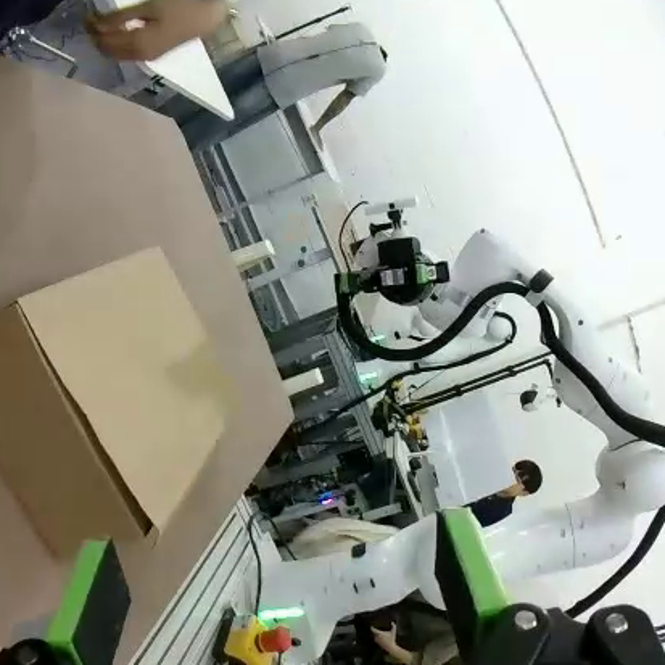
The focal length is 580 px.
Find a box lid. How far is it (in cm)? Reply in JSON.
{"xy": [118, 330], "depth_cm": 44.4}
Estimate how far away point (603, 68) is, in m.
3.23
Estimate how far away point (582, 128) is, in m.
3.39
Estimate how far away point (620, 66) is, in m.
3.18
